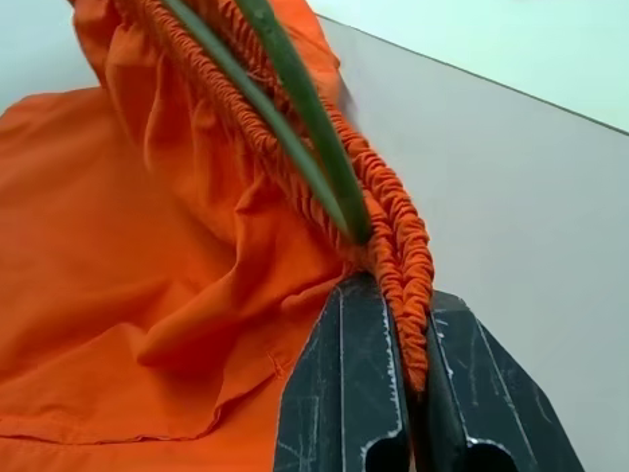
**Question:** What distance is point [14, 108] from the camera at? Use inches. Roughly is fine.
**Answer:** 13 in

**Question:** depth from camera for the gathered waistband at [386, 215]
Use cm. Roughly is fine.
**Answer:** 9 cm

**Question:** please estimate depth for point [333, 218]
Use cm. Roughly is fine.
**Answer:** 9 cm

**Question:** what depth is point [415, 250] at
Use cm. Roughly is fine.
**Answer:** 8 cm

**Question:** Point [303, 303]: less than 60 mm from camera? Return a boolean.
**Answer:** false

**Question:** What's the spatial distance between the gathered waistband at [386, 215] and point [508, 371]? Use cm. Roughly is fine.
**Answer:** 3 cm

